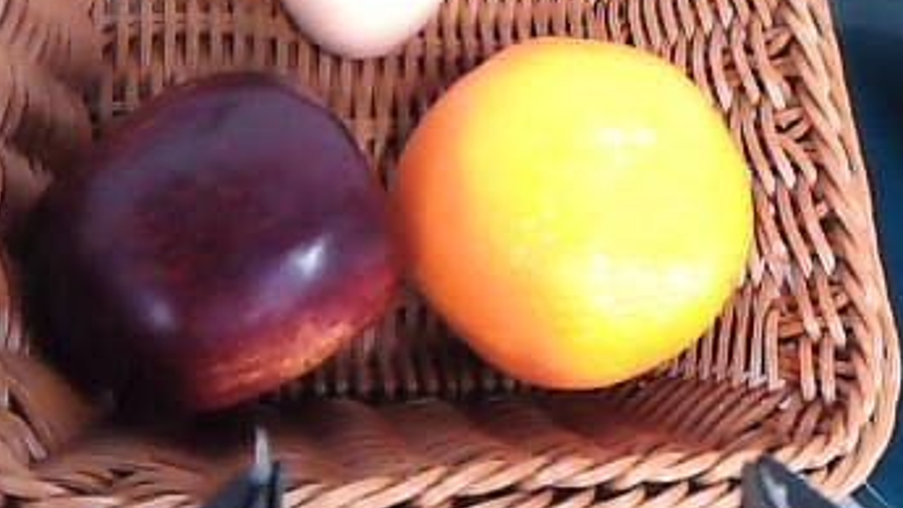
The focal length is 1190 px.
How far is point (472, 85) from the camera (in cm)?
25.2
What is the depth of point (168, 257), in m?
0.207
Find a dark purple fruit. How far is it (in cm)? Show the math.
Position in the image: (218, 244)
Opposite edges: (61, 348), (358, 150)
Size in the image = √((358 − 61)² + (348 − 150)²) = 357 px
True size ≈ 6.5 cm
Distance from the camera = focal length × true size / size in the image = 1190 × 6.5 / 357 = 21.7 cm
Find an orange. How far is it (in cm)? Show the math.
Position in the image: (574, 184)
Opposite edges: (472, 72), (681, 350)
Size in the image = √((681 − 472)² + (350 − 72)²) = 348 px
True size ≈ 7.4 cm
Distance from the camera = focal length × true size / size in the image = 1190 × 7.4 / 348 = 25.3 cm
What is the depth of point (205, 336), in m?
0.210
